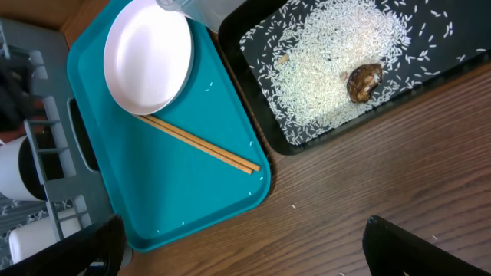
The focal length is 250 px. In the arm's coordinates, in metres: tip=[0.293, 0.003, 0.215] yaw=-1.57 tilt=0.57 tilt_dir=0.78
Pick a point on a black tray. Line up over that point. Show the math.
Black tray: at (239, 19)
Where the gripper would land: (321, 161)
Offset right in the image ≈ -0.097 m
Offset up in the image ≈ 0.175 m
Image right, in the arm's axes = (cos(yaw), sin(yaw)) = (cos(-1.57), sin(-1.57)) = (0.001, -1.000)
Image up, in the arm's axes = (-sin(yaw), cos(yaw)) = (1.000, 0.001)
Move = offset right · image right + offset up · image up = -0.097 · (0.001, -1.000) + 0.175 · (1.000, 0.001) = (0.175, 0.097) m
Target = tip + move = (0.293, 0.003) + (0.175, 0.097) = (0.468, 0.100) m
Distance to move = √(0.175² + 0.097²) = 0.200 m
Lined up to begin with (within 0.02 m)? 0.200 ≥ 0.02, so no
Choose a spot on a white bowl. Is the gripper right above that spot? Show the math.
White bowl: at (149, 42)
Where the gripper would land: (321, 161)
Offset right in the image ≈ -0.272 m
Offset up in the image ≈ 0.178 m
Image right, in the arm's axes = (cos(yaw), sin(yaw)) = (cos(-1.57), sin(-1.57)) = (0.001, -1.000)
Image up, in the arm's axes = (-sin(yaw), cos(yaw)) = (1.000, 0.001)
Move = offset right · image right + offset up · image up = -0.272 · (0.001, -1.000) + 0.178 · (1.000, 0.001) = (0.178, 0.272) m
Target = tip + move = (0.293, 0.003) + (0.178, 0.272) = (0.471, 0.275) m
Distance to move = √(0.178² + 0.272²) = 0.325 m
Lined up (within 0.02 m)? 0.325 ≥ 0.02, so no
